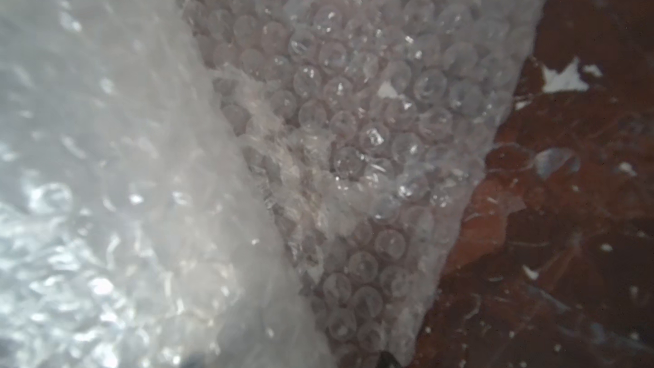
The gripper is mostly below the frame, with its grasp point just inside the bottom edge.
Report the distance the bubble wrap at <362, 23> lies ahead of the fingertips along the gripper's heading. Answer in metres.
The bubble wrap at <362, 23>: 0.051 metres.
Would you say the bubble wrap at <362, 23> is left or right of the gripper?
Right!
